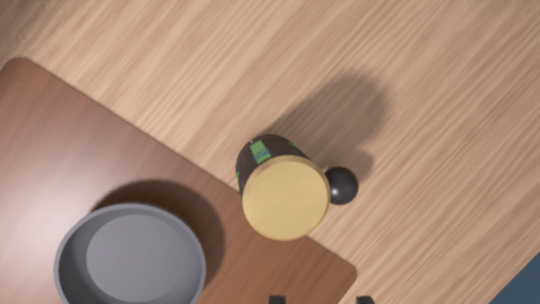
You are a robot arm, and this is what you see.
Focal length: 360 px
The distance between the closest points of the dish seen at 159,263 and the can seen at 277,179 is 6.4 cm.
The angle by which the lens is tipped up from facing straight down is 15 degrees.
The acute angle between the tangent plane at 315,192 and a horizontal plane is 0 degrees.
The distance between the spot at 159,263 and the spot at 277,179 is 19.5 cm.
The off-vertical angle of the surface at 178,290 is 52 degrees.
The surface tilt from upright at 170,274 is 90 degrees.
